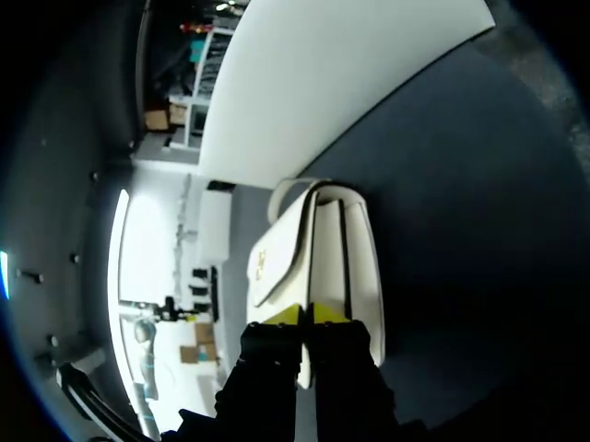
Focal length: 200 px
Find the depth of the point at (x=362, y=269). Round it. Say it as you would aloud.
thirteen centimetres

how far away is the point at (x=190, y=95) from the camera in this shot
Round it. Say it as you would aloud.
one hundred ninety-three centimetres

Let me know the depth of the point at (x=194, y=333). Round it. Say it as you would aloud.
two hundred thirty-six centimetres

